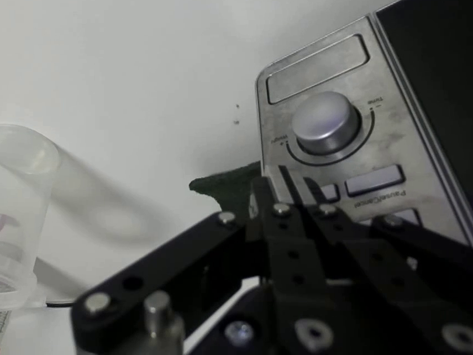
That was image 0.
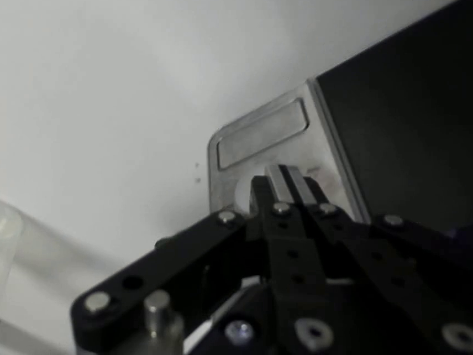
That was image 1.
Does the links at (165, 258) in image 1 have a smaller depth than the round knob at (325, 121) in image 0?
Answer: yes
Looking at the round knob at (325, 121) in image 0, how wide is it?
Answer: 3.1 cm
